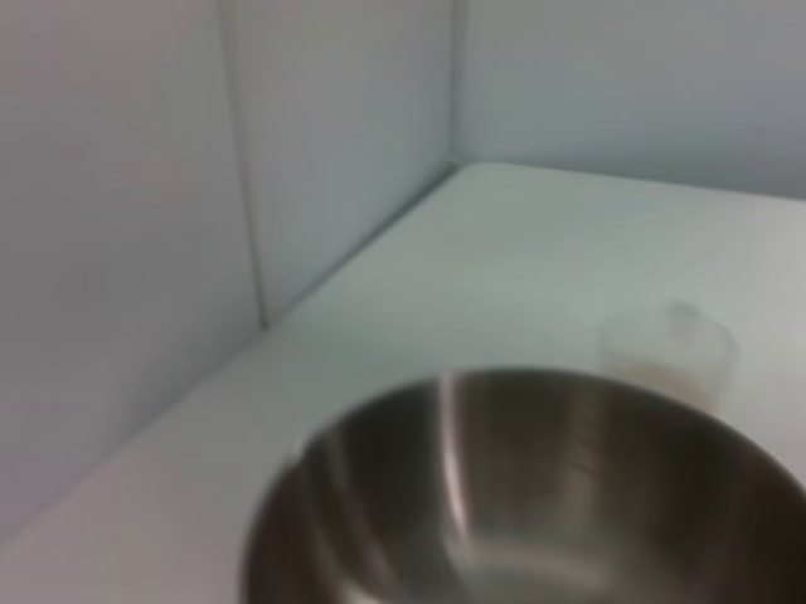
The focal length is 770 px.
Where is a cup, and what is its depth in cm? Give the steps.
Pixel: (668, 354)
Endpoints: (610, 324), (729, 369)
Size in pixels = sqrt((729 - 610)^2 + (369 - 324)^2) = 127 px
Physical size: about 8.5 cm
Distance from the camera = focal length * physical size / size in pixels = 770 * 8.5 / 127 = 51.5 cm
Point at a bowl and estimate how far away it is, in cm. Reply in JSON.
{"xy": [542, 492], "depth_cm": 38.4}
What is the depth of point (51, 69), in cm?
37.7
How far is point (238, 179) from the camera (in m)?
0.525
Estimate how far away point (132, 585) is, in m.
0.385
